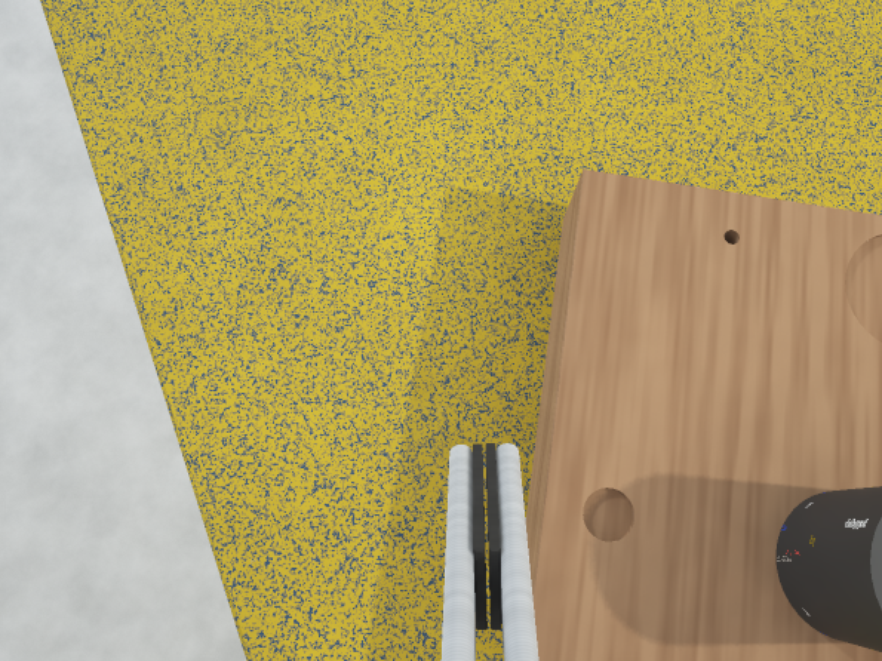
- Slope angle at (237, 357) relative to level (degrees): 0
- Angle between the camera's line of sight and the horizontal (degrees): 76
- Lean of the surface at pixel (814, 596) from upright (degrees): 0
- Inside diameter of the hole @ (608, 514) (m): 0.02
